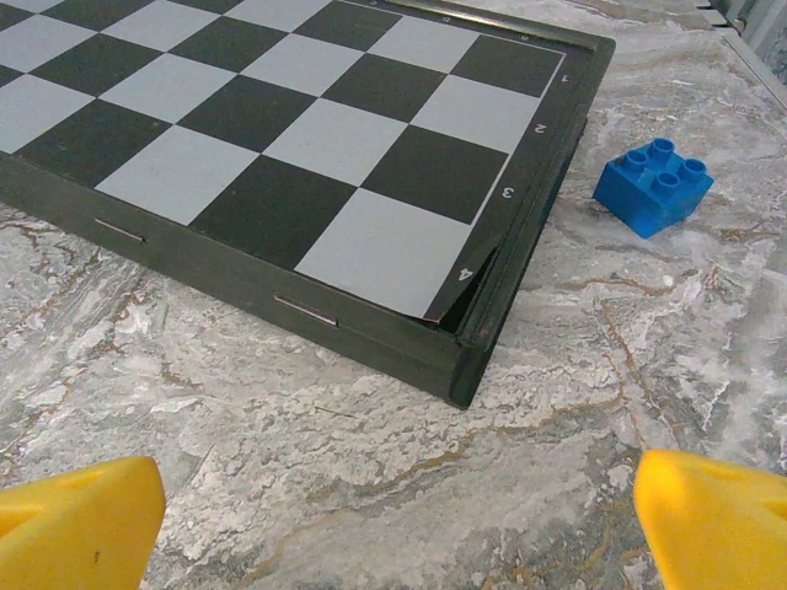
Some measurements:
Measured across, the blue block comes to 0.040 m.
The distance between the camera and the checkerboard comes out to 0.176 m.
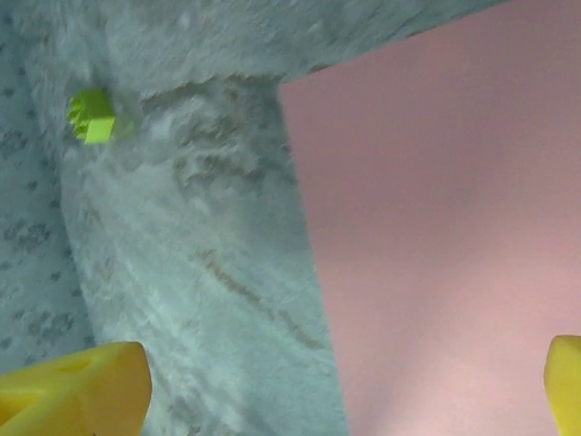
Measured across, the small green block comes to 0.038 m.
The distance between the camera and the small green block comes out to 0.369 m.
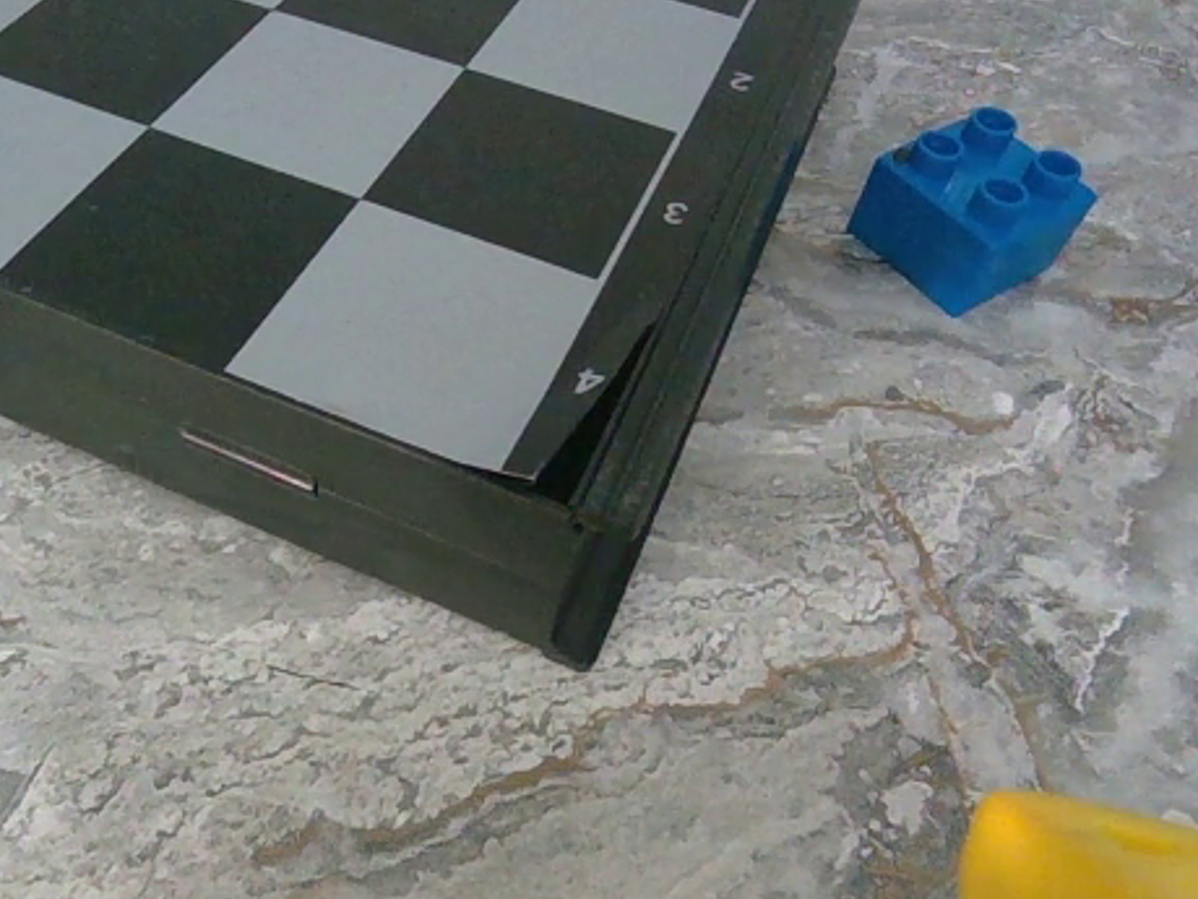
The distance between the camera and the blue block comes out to 0.199 m.
